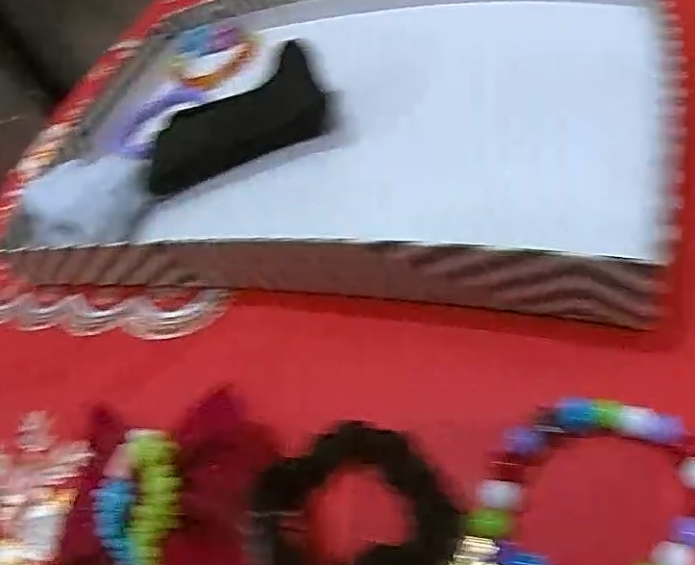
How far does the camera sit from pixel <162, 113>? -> Around 37.8 centimeters.
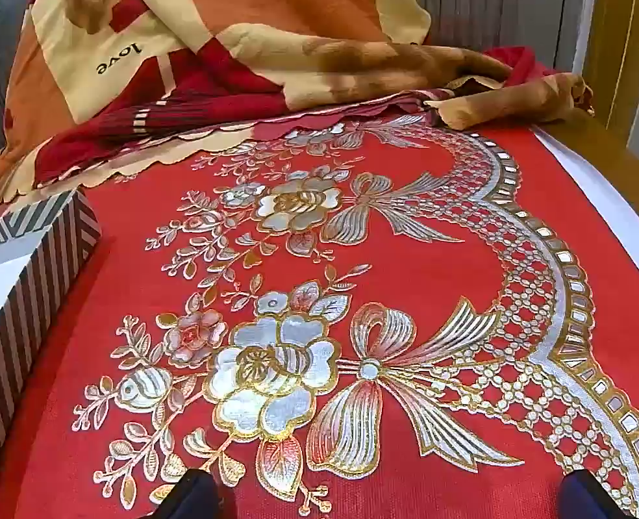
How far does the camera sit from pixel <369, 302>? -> Around 15.7 centimeters.
